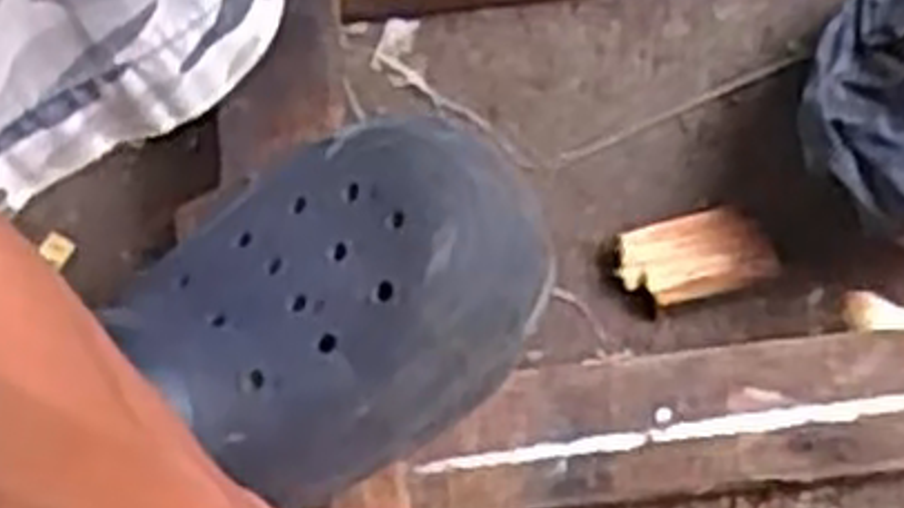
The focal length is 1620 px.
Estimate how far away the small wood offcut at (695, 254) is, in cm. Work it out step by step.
Endpoints: (613, 280), (768, 239)
Physical span ≈ 7.5 cm
Apparent span = √((768 − 613)² + (280 − 239)²) = 160 px
Depth = focal length × physical span / apparent span = 1620 × 7.5 / 160 = 75.9 cm
